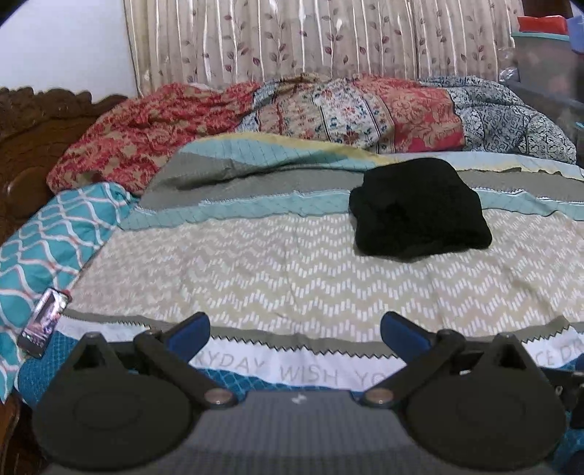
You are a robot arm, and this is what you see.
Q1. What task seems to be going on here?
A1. The gripper seems to be being used to handle or fold the black cloth.

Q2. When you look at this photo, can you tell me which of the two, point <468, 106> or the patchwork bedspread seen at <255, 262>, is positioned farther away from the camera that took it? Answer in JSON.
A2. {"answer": "point <468, 106>"}

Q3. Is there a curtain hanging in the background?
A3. Yes, a light patterned curtain hangs in the background.

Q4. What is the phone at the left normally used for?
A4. Calling and messaging people

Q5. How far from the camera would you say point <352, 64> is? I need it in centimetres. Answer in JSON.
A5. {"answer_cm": 107.3}

